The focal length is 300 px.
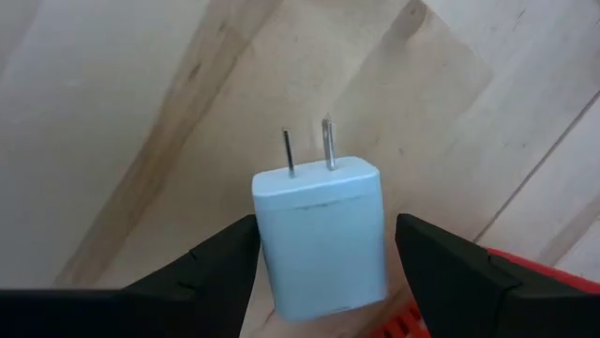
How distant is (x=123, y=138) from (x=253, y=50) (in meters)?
0.052

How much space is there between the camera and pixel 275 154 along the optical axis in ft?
0.355

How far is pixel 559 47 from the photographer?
115 mm

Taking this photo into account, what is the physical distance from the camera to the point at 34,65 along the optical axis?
90 millimetres

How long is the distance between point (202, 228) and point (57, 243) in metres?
0.049

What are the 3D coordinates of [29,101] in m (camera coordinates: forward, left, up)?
(0.092, 0.084, 0.022)

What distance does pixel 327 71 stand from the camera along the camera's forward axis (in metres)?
0.104

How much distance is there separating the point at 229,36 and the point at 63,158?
6.7 centimetres

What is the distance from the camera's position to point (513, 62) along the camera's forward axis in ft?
0.373

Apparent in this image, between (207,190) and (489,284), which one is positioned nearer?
(489,284)

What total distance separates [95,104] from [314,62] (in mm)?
72

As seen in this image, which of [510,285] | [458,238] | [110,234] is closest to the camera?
[510,285]

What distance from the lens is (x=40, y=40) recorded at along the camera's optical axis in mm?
89

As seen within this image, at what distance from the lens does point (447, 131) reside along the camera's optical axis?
0.116 meters

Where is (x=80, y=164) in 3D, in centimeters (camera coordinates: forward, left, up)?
(9.9, 7.3, 0.2)

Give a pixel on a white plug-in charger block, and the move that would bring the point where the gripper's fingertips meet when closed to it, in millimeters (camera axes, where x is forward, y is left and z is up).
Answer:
(321, 238), offset (-21, 5, -1)

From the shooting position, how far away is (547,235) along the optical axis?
0.136 meters

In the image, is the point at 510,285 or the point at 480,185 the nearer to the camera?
the point at 510,285
